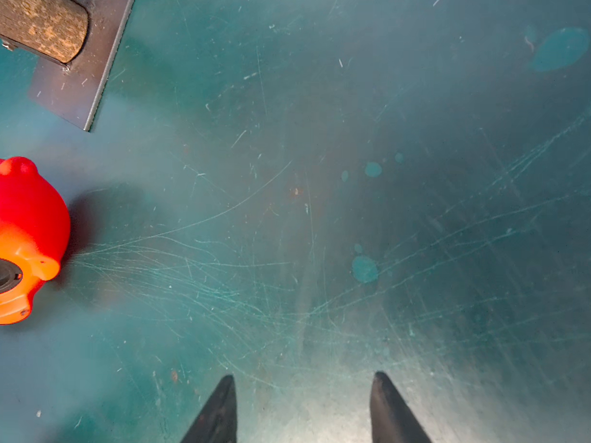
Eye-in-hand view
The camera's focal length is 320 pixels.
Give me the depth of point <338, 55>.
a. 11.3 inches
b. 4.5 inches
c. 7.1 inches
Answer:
c
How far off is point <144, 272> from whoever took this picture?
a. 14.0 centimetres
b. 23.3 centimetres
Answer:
b
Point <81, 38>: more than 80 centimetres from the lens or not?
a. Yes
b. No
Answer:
b
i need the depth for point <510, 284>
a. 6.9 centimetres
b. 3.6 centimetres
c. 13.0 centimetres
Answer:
c
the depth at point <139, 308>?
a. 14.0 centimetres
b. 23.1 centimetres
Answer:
b
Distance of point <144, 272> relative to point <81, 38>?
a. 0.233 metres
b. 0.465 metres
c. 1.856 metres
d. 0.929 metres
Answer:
a
